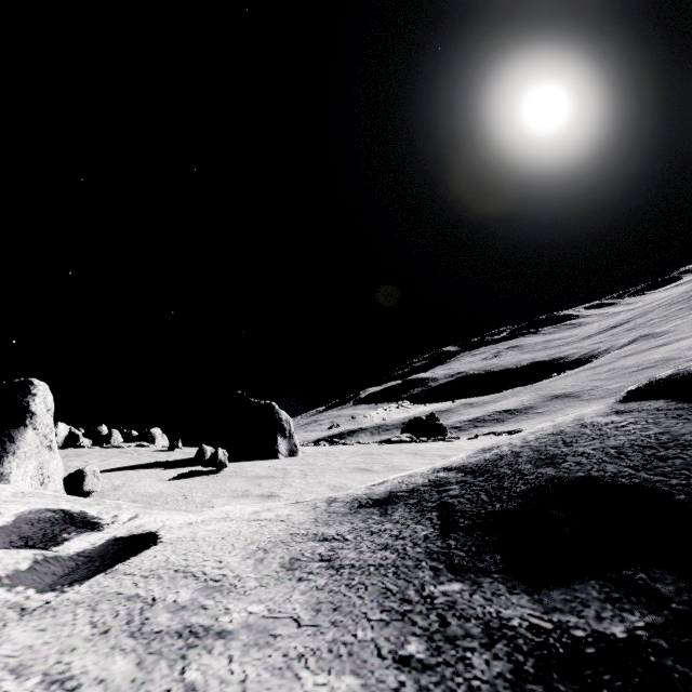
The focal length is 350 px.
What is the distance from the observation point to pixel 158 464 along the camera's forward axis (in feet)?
37.3

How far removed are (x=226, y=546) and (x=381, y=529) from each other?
117cm

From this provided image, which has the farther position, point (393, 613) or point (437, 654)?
point (393, 613)

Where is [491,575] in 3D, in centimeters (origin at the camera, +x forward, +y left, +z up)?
(200, -84, -133)

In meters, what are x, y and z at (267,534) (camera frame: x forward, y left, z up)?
(2.77, 0.63, -1.51)

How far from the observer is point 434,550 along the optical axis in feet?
7.47

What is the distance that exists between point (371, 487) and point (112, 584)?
2.21 metres

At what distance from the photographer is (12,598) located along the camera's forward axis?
1.87 meters

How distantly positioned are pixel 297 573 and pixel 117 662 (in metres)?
1.03

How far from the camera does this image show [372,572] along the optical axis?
7.13 feet

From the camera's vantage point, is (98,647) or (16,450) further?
(16,450)

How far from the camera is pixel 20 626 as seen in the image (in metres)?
1.69

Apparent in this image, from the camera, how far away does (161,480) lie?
8547 millimetres

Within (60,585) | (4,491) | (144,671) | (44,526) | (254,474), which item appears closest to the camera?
(144,671)

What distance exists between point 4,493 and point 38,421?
3118mm

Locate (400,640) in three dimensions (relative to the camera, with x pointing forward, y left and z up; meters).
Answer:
(1.67, -0.26, -1.42)

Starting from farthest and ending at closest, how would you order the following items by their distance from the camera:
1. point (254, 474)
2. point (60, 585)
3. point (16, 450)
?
point (254, 474), point (16, 450), point (60, 585)

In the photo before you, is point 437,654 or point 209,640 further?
point 209,640

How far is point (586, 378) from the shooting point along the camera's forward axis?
6831 cm

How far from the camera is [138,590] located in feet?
6.66

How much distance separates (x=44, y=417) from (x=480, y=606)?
25.5 ft

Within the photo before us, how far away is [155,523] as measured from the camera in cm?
314

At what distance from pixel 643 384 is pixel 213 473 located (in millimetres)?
9523
